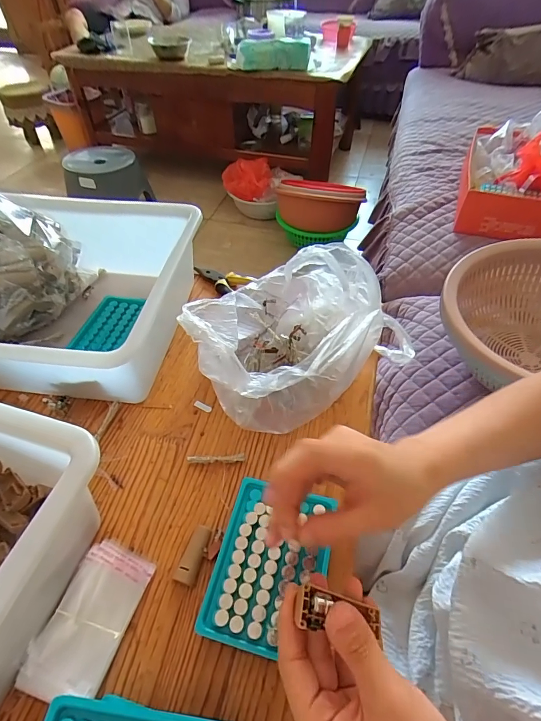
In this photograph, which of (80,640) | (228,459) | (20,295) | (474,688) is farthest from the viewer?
(20,295)

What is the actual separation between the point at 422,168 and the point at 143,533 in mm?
1071

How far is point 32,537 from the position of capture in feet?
0.844

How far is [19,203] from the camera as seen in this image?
527 millimetres

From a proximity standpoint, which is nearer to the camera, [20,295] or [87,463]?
[87,463]

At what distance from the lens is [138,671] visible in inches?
11.86

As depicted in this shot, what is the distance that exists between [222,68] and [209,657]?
5.865ft

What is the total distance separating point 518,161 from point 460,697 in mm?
899

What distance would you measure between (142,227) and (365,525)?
0.475 m

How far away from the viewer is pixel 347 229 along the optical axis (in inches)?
57.00

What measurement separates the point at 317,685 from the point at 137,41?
208.8cm

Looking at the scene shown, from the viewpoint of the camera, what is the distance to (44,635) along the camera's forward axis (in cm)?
30.7

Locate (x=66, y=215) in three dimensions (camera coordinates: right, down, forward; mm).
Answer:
(-282, -202, 530)

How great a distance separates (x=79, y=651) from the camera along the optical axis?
30.2 centimetres

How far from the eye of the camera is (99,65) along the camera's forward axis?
157.8 cm

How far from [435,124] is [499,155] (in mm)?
444

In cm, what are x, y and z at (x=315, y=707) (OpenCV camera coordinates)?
(2.3, 17.2, 19.0)

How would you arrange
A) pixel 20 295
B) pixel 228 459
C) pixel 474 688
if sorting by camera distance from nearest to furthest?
pixel 474 688, pixel 228 459, pixel 20 295

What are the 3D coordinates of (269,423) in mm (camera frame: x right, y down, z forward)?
(-2, 67, 409)

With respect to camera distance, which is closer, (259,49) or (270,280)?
(270,280)

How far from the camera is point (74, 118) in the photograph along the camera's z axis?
1.740 m

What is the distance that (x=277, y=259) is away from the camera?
153.5 centimetres

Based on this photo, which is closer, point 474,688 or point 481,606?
point 474,688
